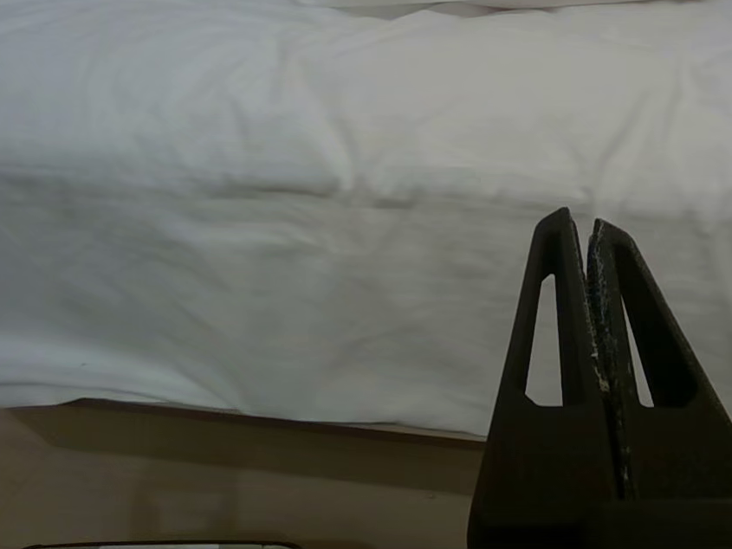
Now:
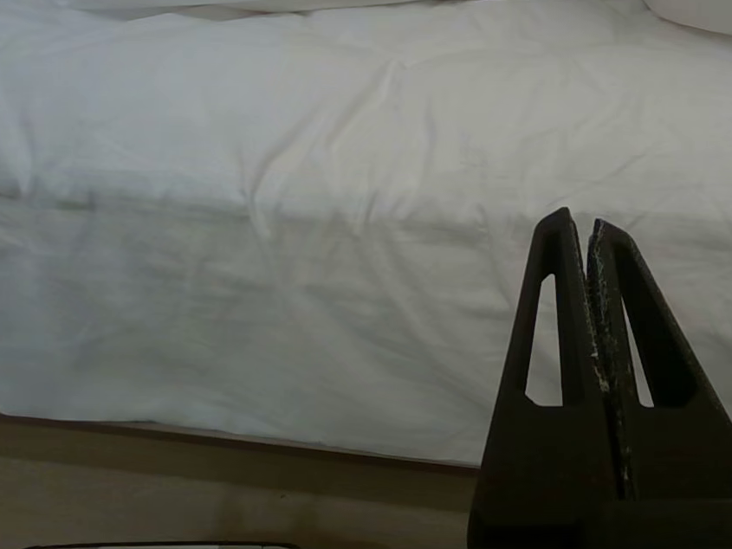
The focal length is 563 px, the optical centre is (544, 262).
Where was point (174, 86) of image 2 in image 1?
[479, 82]
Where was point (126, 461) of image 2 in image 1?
[271, 464]
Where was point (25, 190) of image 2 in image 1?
[347, 187]
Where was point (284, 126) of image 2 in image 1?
[611, 123]
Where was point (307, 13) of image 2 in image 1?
[555, 9]
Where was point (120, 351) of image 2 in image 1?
[389, 351]
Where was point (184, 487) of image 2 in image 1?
[334, 490]
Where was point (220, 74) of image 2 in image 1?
[519, 70]
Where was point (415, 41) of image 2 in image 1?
[687, 38]
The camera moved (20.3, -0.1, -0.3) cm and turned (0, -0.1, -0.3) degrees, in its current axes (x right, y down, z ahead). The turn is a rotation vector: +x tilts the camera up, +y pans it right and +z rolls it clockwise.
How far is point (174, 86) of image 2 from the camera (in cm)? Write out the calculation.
In image 1: (479, 82)
Lens distortion: small
Corrected for the turn = (479, 82) rotated by (0, 0.1, 0.3) degrees = (481, 82)
Shift in x = 481 - 174 = 307 px
Pixels from centre = 481 - 544 = -63 px
Depth = (focal length * move right - pixels from centre * move ahead) / shift = (563 * 20.3 - (-63) * (-0.3)) / 307 = (11428.9 - 18.9) / 307 = 11410 / 307 = 37.2 cm
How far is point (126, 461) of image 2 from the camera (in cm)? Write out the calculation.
In image 1: (271, 464)
Lens distortion: small
Corrected for the turn = (271, 464) rotated by (0, 0.1, 0.3) degrees = (271, 462)
Shift in x = 271 - 126 = 145 px
Pixels from centre = 271 - 544 = -273 px
Depth = (focal length * move right - pixels from centre * move ahead) / shift = (563 * 20.3 - (-273) * (-0.3)) / 145 = (11428.9 - 81.9) / 145 = 11347 / 145 = 78.3 cm
